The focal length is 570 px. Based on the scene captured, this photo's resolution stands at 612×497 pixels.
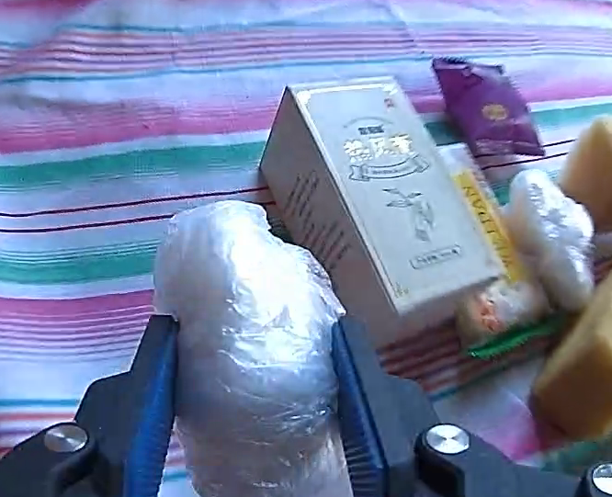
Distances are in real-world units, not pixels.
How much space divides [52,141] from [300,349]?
0.166m

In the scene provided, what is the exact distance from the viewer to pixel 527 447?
218 mm

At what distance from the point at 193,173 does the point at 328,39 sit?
0.124 metres

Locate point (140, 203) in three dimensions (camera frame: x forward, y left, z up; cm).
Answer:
(22.3, 6.7, 1.8)

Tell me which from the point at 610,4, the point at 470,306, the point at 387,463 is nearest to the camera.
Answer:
the point at 387,463

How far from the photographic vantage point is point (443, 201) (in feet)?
0.670

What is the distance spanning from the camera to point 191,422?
113 millimetres

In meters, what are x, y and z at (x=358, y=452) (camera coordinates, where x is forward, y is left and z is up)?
(0.089, -0.009, -0.034)

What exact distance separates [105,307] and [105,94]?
105 millimetres

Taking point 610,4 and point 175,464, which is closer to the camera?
point 175,464

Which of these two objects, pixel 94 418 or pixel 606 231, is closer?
pixel 94 418

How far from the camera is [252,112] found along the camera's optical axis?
0.861 feet

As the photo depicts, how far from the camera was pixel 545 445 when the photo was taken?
220 millimetres

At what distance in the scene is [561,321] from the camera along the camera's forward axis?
244 mm

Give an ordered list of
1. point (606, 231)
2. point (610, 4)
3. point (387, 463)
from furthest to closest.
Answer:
point (610, 4)
point (606, 231)
point (387, 463)

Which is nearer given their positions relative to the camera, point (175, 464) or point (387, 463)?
point (387, 463)

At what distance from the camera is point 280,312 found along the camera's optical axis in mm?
119

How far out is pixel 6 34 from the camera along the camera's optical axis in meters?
0.239

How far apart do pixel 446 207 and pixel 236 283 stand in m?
0.110

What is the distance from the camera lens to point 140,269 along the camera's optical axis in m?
0.210

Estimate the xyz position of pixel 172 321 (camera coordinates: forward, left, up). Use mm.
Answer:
(119, 28, -16)

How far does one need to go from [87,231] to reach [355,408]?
0.153m

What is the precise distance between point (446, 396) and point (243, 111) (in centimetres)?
15.8
